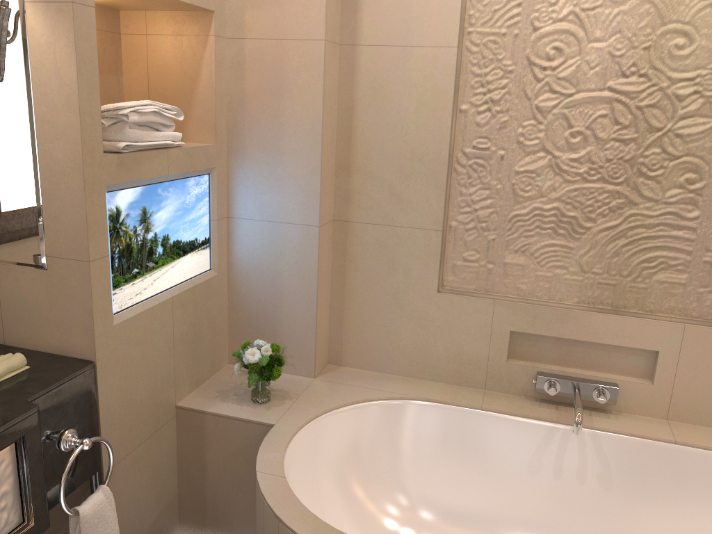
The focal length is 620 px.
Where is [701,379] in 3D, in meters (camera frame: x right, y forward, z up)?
(1.19, 2.13, -0.39)

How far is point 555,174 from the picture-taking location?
2.14 metres

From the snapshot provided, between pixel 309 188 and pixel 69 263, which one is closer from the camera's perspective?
pixel 69 263

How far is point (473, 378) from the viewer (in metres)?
2.37

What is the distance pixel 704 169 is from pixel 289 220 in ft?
4.62

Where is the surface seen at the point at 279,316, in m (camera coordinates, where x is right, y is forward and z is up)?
(-0.30, 2.37, -0.19)

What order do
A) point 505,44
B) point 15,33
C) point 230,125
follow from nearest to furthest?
point 15,33
point 505,44
point 230,125

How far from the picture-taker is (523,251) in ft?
7.30

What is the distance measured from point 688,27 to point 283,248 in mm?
1523

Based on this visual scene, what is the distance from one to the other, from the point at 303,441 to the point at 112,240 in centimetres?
88

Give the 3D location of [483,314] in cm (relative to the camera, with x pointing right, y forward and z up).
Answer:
(48, 230, -18)

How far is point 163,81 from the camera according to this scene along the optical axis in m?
2.20

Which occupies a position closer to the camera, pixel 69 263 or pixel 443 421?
pixel 69 263

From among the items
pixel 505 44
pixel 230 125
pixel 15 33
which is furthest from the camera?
pixel 230 125

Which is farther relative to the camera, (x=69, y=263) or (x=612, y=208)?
(x=612, y=208)

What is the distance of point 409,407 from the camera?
2272 millimetres

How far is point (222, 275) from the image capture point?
2361 mm

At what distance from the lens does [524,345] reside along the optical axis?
2321mm

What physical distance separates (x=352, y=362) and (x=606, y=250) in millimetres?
1051

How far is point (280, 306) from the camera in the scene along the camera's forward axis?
7.75 ft

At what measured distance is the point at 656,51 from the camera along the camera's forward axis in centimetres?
196

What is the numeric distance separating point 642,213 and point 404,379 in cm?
105

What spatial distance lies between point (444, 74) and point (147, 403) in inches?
58.4
